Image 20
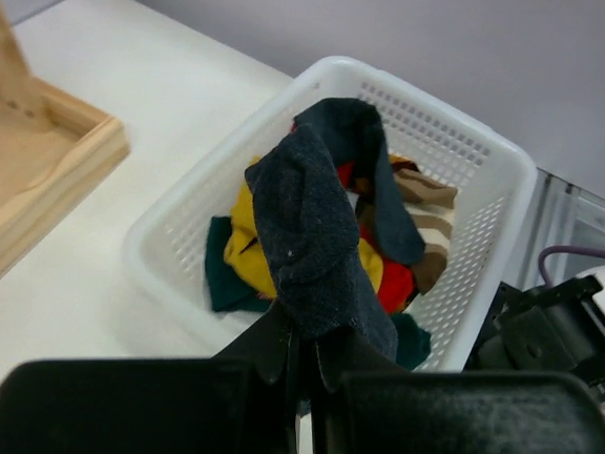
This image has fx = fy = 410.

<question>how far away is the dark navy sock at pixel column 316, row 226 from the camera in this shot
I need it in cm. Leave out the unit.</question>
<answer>10.3</answer>
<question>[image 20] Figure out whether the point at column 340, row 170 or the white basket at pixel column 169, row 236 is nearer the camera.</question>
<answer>white basket at pixel column 169, row 236</answer>
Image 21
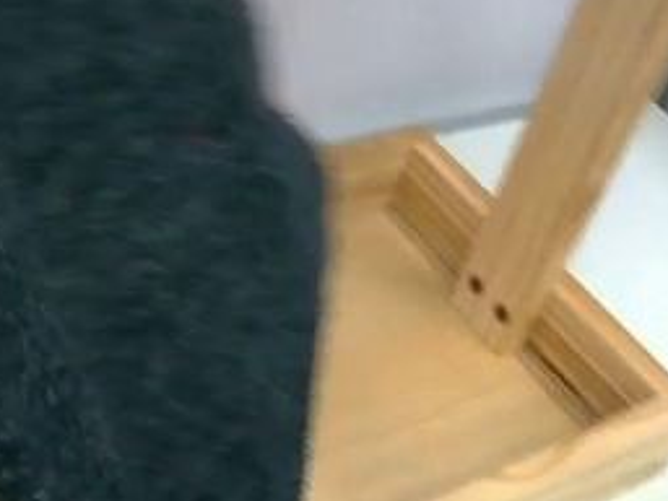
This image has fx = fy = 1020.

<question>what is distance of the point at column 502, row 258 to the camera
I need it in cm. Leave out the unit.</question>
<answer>53.5</answer>
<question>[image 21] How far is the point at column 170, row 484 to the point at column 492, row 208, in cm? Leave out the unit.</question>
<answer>46.0</answer>
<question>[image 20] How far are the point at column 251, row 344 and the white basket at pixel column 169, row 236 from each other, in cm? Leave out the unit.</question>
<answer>27.6</answer>
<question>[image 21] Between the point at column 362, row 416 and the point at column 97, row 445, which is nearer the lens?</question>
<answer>point at column 97, row 445</answer>
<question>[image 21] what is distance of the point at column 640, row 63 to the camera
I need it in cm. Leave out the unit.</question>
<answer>44.2</answer>
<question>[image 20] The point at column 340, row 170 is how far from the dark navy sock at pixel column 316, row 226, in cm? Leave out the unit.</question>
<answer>34.5</answer>
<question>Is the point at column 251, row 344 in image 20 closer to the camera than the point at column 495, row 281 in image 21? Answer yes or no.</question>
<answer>Yes</answer>
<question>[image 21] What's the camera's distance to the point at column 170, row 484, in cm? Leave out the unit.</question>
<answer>8.5</answer>
